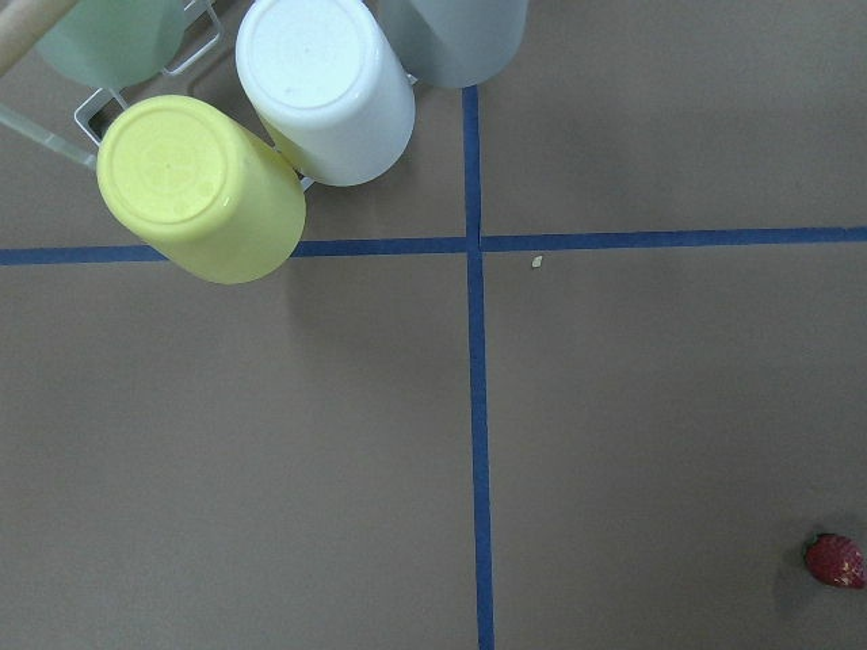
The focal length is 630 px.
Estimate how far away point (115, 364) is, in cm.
39.5
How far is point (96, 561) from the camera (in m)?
0.392
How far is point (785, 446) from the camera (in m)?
0.393
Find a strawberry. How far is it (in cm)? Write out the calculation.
Location: (832, 555)
Edges: (834, 534), (834, 585)
Size in pixels = 585 − 534 = 51 px
Actual size ≈ 2.9 cm
Depth = focal length × actual size ÷ size in pixels = 630 × 2.9 ÷ 51 = 35.8 cm
